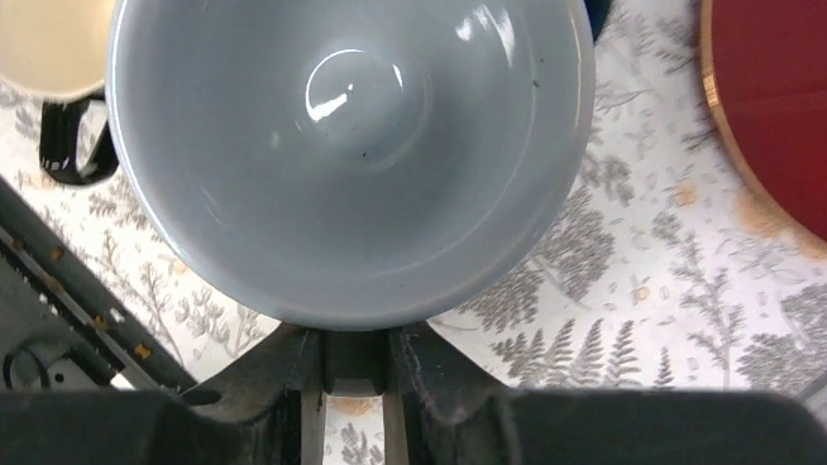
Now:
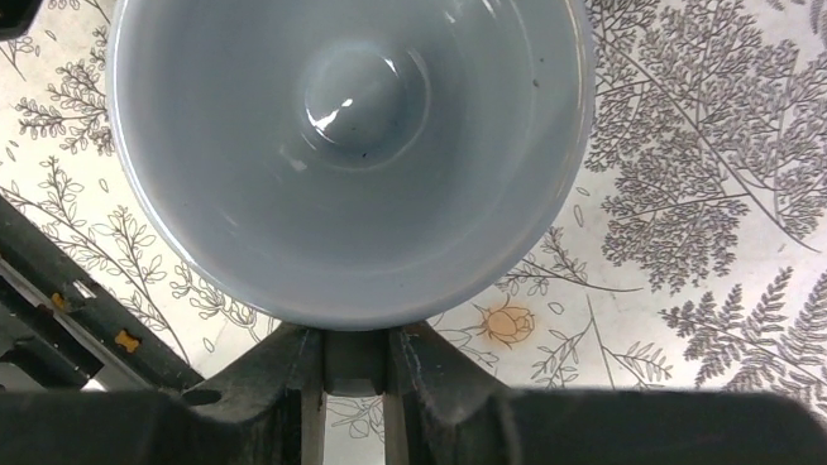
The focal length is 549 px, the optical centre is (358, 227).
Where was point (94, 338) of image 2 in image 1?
[121, 348]
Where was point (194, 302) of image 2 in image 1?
[189, 325]
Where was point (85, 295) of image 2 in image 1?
[117, 318]
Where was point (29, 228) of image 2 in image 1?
[87, 273]
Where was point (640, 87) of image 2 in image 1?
hidden
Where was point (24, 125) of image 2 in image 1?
[92, 209]
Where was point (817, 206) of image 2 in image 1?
[587, 279]
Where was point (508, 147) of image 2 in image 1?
moved
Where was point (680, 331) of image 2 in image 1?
[505, 357]
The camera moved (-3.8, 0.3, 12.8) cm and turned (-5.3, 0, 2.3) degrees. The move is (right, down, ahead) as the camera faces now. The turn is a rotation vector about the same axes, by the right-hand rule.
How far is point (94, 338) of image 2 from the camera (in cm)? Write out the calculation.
Same point in image 1: (121, 348)
Lens distortion: small
With the camera's turn undone = (121, 348) rotated by (5.3, 0, -2.3) degrees = (129, 305)
Shift in x = 129 - 94 = 35 px
Pixels from centre = 129 - 358 = -229 px
Depth = (focal length * move right - pixels from centre * move ahead) / shift = (549 * (-3.8) - (-229) * 12.8) / 35 = (-2086.2 - (-2931.2)) / 35 = 845 / 35 = 24.1 cm
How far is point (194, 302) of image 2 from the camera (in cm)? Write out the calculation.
Same point in image 1: (189, 325)
Lens distortion: small
With the camera's turn undone = (189, 325) rotated by (5.3, 0, -2.3) degrees = (194, 280)
Shift in y = 280 - 302 = -22 px
Pixels from centre = 280 - 227 = 53 px
Depth = (focal length * move down - pixels from centre * move ahead) / shift = (549 * 0.3 - 53 * 12.8) / (-22) = (164.7 - 678.4) / (-22) = -513.7 / (-22) = 23.4 cm
